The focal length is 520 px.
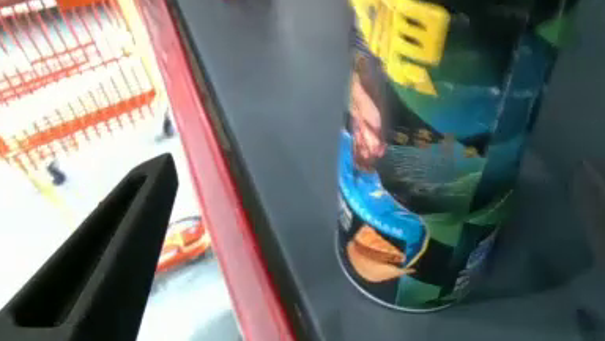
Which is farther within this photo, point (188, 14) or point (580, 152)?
point (188, 14)

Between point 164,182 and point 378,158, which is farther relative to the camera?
point 378,158

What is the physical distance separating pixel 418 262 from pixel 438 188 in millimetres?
39

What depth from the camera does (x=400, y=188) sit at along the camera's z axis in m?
0.166

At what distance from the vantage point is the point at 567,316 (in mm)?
207

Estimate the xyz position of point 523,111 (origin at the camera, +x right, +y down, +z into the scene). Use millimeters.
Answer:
(62, -17, 141)

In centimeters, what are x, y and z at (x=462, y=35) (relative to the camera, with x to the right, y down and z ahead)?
(3.9, -3.2, 12.3)

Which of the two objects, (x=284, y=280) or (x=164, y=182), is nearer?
(x=164, y=182)

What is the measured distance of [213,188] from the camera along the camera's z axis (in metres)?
0.272

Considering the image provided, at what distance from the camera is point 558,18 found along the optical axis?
0.398 feet

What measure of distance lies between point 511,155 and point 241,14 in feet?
0.884

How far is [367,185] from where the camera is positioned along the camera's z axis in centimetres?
17.6

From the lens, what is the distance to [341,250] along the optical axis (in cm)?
22.5

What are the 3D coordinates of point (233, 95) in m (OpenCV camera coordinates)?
(-0.041, -0.045, 0.318)

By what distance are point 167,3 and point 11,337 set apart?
0.385m

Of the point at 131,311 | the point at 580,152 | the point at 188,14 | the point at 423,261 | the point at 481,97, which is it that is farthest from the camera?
the point at 188,14

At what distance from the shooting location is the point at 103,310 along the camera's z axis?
0.085m

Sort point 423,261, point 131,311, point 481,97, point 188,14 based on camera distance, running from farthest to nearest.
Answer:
point 188,14 > point 423,261 > point 481,97 > point 131,311

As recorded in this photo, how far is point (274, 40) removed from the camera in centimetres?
35.6

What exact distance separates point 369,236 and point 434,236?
0.026m

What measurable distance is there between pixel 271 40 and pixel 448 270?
22.0cm

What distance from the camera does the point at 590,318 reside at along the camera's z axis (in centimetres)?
20.5

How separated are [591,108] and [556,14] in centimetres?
19.8
